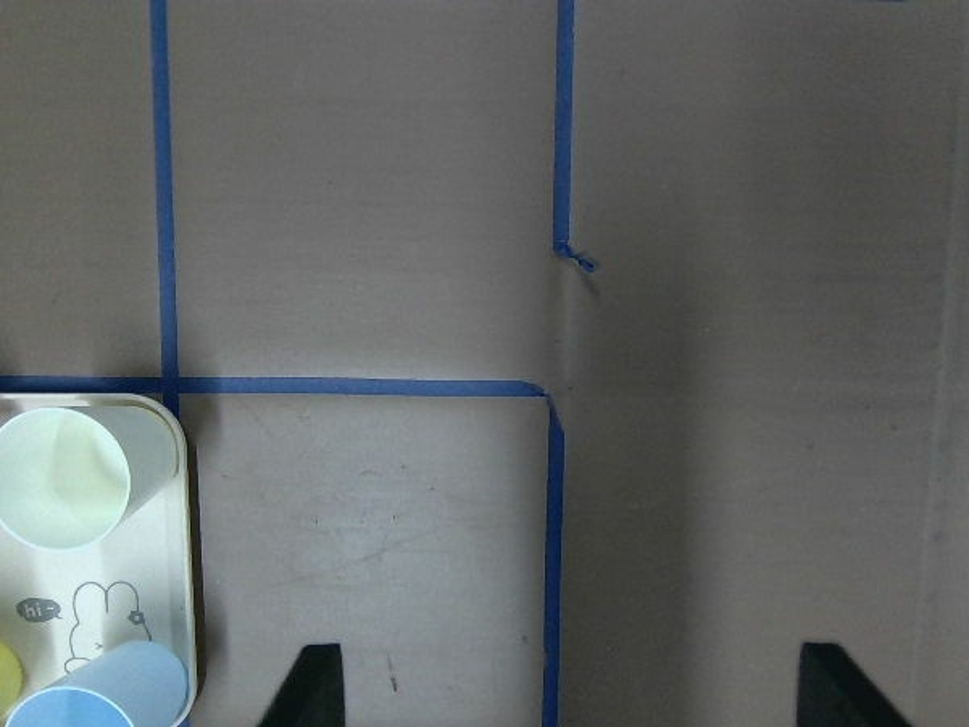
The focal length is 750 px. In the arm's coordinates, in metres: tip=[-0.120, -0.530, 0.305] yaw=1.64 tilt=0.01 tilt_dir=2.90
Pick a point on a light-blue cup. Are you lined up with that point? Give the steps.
Light-blue cup: pixel (102, 721)
Going straight down, the gripper lands at: (539, 431)
Offset right in the image ≈ -0.272 m
Offset up in the image ≈ -0.172 m
Image right, in the arm's axes = (cos(yaw), sin(yaw)) = (cos(1.64), sin(1.64)) = (-0.069, 0.998)
Image up, in the arm's axes = (-sin(yaw), cos(yaw)) = (-0.998, -0.069)
Move = offset right · image right + offset up · image up = -0.272 · (-0.069, 0.998) + (-0.172) · (-0.998, -0.069) = (0.190, -0.260) m
Goal = tip + move = (-0.120, -0.530) + (0.190, -0.260) = (0.070, -0.790) m
Distance to move = √(0.190² + (-0.260)²) = 0.322 m
Lined up (within 0.02 m)? 0.322 ≥ 0.02, so no
